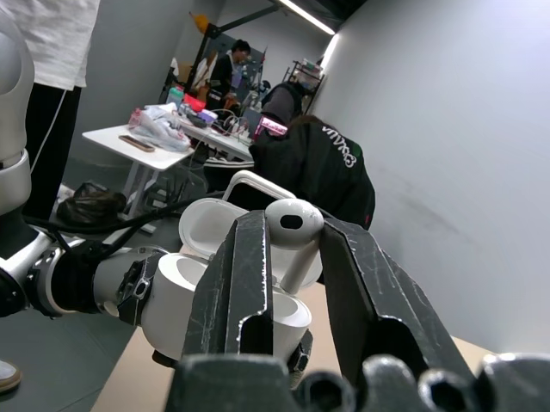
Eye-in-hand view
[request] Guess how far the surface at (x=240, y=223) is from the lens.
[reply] roughly 0.086 m
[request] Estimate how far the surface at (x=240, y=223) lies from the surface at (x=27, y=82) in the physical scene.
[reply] roughly 0.235 m
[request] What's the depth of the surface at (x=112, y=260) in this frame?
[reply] roughly 0.281 m
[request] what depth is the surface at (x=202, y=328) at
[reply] roughly 0.058 m
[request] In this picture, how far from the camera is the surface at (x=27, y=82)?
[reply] roughly 0.230 m
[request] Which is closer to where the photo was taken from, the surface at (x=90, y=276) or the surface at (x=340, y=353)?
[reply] the surface at (x=340, y=353)
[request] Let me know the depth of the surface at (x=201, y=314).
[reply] roughly 0.060 m
